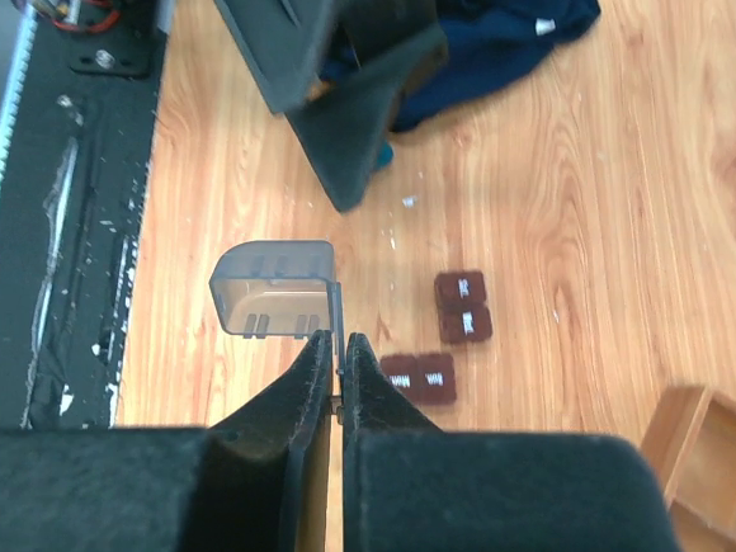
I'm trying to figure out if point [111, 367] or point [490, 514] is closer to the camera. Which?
point [490, 514]
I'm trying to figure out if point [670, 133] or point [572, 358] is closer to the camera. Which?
point [572, 358]
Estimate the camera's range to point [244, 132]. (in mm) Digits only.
439
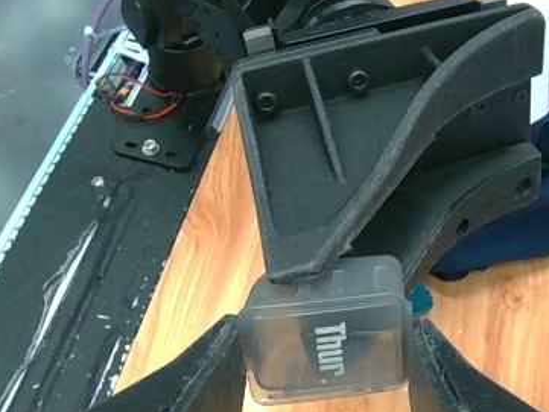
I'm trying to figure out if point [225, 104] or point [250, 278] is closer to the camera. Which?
point [250, 278]
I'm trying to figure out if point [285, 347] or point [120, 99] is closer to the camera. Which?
point [285, 347]
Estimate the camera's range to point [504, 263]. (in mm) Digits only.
475
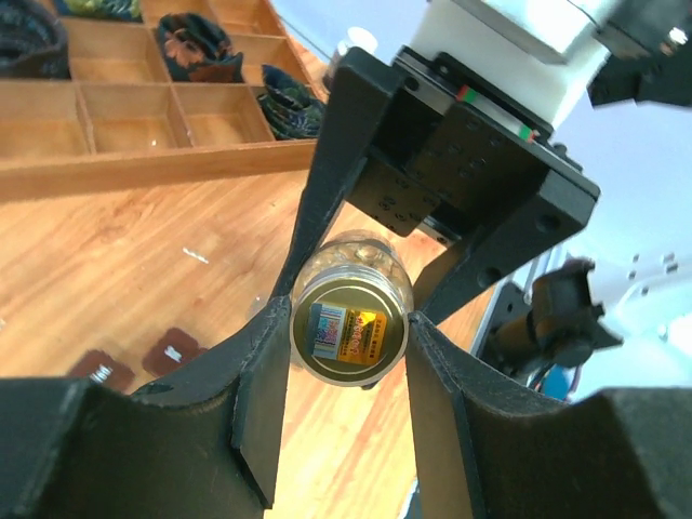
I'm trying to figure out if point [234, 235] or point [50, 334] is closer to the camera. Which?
point [50, 334]
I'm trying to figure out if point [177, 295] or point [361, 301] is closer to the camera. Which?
point [361, 301]
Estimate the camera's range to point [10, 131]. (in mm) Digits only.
379
